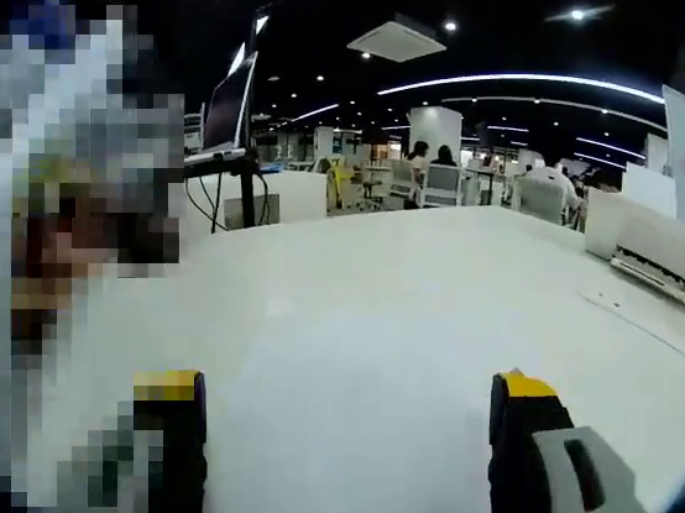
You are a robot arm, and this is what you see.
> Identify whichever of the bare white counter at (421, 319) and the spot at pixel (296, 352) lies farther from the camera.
The bare white counter at (421, 319) is further away.
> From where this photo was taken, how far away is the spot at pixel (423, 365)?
151 mm.
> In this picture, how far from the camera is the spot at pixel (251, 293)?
Its depth is about 233 mm.
